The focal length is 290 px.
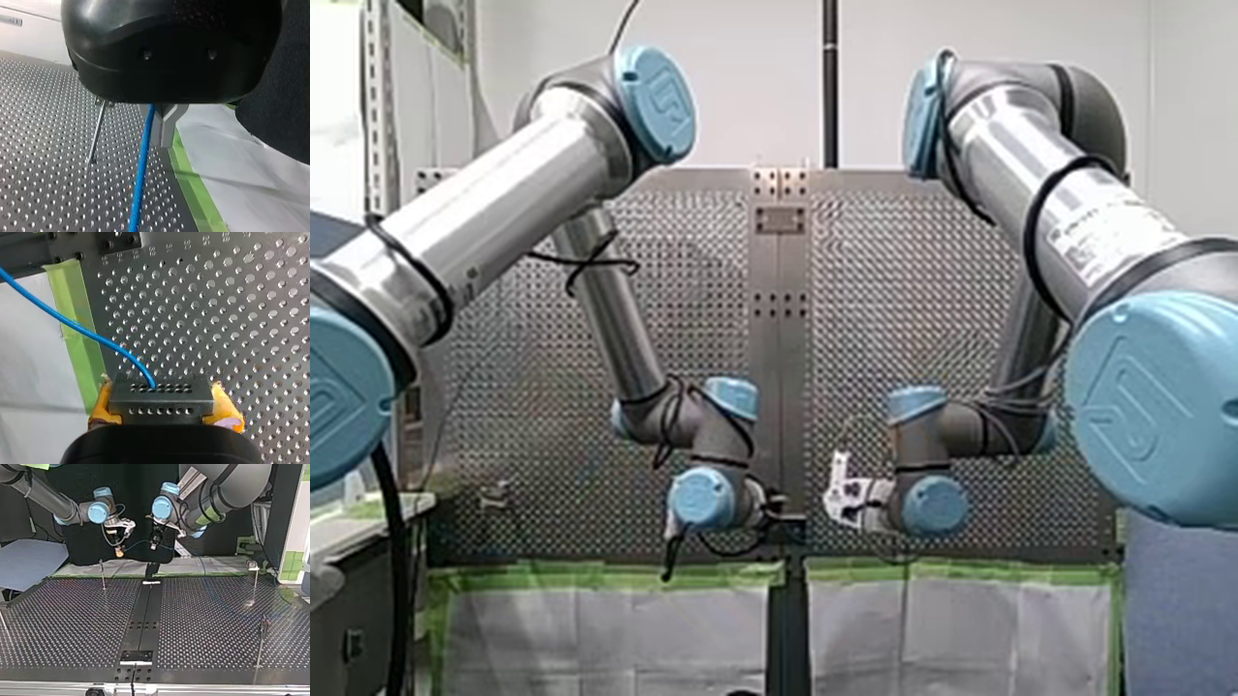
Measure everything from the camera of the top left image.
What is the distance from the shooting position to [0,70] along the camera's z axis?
27.37 inches

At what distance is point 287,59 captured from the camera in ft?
2.75

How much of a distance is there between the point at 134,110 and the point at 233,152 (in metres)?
0.26

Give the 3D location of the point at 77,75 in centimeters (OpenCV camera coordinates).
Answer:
(-21.5, -11.5, 81.7)

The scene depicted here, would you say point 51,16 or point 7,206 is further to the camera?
point 51,16

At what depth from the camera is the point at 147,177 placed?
492mm

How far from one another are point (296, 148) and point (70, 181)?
0.63 m

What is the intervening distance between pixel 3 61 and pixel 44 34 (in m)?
0.55

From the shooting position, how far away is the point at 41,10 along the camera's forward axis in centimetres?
120.5

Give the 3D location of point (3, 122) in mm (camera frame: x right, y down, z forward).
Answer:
(-266, 11, 505)

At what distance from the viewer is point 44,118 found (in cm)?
56.0

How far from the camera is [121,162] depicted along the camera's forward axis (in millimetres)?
507

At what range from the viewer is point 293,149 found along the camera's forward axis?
81.2 cm

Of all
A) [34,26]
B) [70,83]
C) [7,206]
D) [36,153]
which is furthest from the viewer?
[34,26]

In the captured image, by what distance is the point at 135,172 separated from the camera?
49.6 centimetres

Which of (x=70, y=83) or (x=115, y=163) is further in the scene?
(x=70, y=83)

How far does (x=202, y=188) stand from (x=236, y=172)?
0.457 ft

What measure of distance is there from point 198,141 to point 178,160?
12.9 centimetres

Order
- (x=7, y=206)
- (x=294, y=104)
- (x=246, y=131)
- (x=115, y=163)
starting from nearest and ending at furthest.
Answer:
(x=7, y=206), (x=115, y=163), (x=294, y=104), (x=246, y=131)

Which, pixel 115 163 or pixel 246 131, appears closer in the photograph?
pixel 115 163

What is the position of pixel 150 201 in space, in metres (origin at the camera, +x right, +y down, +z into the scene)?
(-0.007, 0.130, 0.442)

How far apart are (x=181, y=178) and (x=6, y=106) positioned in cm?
35.8

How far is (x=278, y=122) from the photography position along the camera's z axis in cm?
84.1
